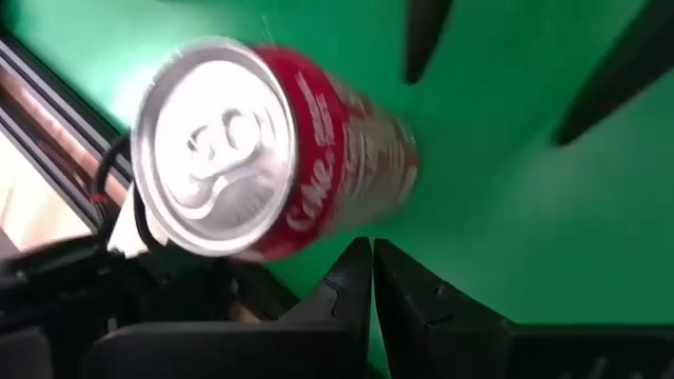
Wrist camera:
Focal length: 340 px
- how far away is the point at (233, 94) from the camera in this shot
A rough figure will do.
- 9 cm
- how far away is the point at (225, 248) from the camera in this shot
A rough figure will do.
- 9 cm
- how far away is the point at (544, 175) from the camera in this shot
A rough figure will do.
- 16 cm
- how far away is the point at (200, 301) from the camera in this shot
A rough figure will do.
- 20 cm
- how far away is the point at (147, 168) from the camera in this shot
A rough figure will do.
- 10 cm
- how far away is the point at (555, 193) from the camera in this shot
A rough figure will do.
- 16 cm
